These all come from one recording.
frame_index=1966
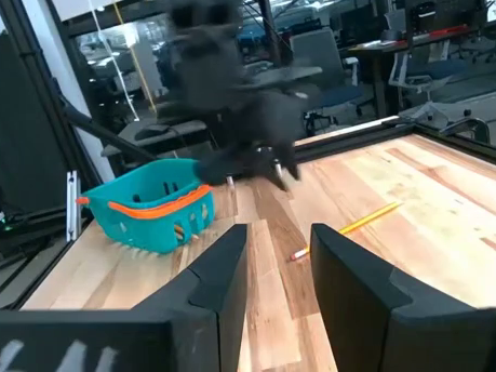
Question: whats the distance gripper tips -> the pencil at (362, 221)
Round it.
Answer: ~16 inches

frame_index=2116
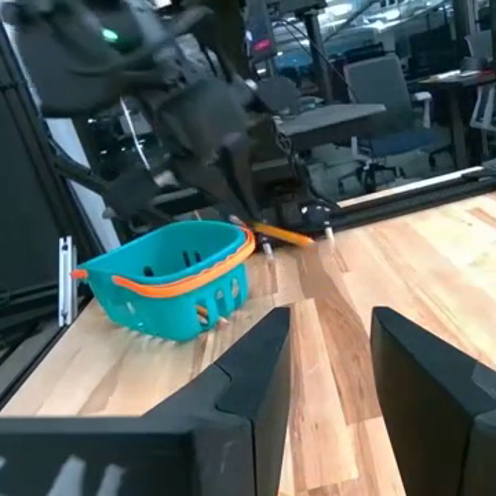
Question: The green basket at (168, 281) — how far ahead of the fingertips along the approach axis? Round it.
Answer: ~13 inches

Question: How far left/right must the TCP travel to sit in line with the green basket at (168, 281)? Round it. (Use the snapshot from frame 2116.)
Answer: 6 inches to the left

